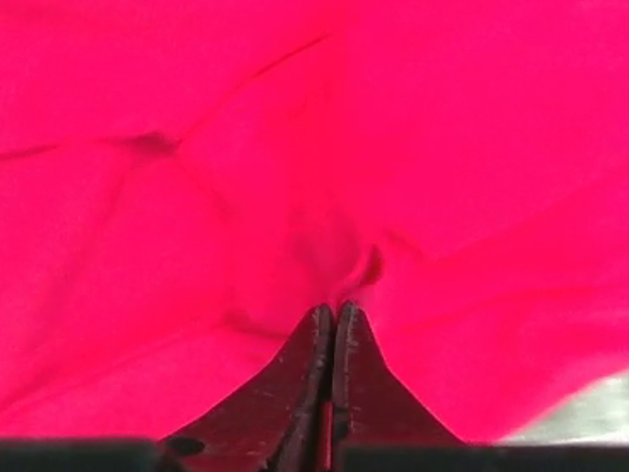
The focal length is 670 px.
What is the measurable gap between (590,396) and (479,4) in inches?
5.16

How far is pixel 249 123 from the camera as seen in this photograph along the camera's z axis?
160 mm

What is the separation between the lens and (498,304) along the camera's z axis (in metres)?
0.19

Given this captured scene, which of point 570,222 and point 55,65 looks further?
point 570,222

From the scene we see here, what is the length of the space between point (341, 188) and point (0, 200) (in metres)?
0.08

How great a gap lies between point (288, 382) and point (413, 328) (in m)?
0.09

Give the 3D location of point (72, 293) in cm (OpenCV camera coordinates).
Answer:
(-5.8, 1.4, 16.5)

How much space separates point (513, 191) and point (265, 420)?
0.11 metres

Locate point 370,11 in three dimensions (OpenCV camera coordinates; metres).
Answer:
(0.014, -0.054, 0.161)

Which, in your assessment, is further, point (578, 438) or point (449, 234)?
point (578, 438)

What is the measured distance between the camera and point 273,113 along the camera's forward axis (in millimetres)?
162

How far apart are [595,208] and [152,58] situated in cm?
12.7

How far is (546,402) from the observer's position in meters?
0.20

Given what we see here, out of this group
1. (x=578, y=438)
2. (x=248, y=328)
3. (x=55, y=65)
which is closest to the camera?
(x=55, y=65)

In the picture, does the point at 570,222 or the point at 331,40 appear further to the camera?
the point at 570,222

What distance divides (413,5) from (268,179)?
55 mm

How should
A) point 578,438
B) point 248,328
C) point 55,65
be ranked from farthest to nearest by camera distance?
point 578,438, point 248,328, point 55,65

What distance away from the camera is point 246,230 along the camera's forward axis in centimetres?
16.8

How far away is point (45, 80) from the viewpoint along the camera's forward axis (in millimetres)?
153

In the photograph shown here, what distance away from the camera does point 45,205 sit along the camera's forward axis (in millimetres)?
158

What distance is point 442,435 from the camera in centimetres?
7.9

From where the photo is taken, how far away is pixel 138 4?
0.494ft

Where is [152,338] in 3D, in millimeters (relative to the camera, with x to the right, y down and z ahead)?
(-41, 26, 172)
